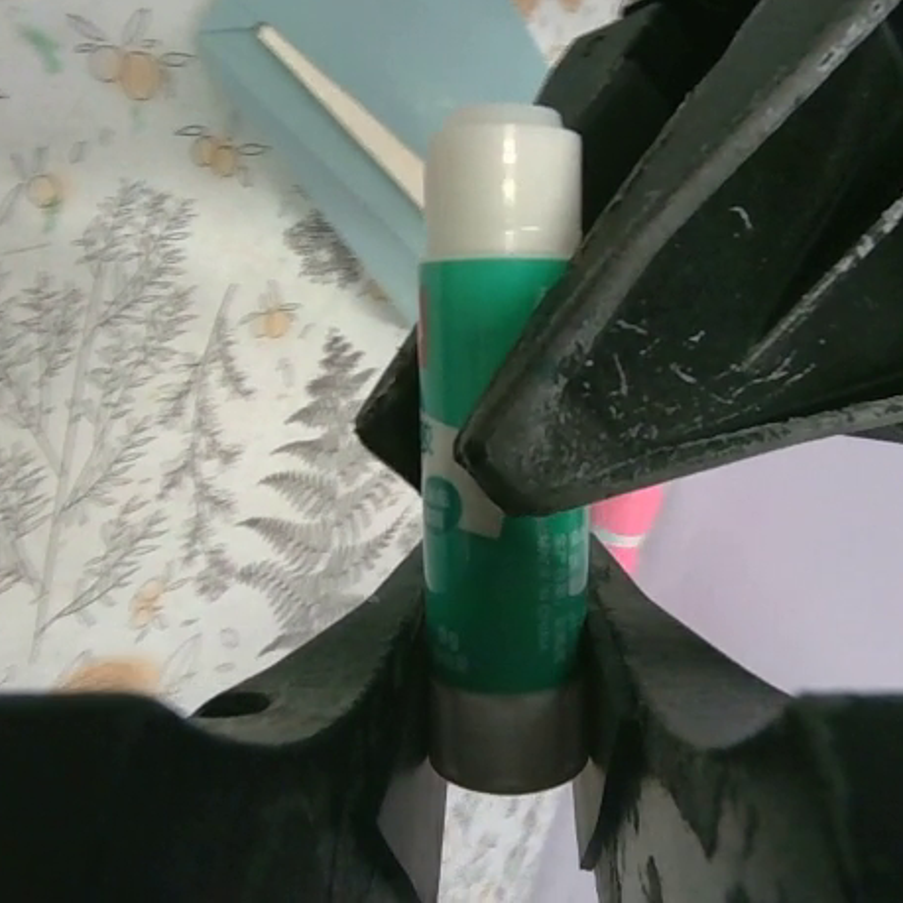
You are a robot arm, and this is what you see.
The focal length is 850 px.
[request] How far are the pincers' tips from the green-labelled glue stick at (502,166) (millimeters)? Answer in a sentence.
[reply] Distance from the claw tips to the green-labelled glue stick at (502,166) is estimated at 76 mm.
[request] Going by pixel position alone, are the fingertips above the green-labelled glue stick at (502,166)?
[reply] No.
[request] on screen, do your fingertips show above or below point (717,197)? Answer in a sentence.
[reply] The fingertips appear below point (717,197) in the image.
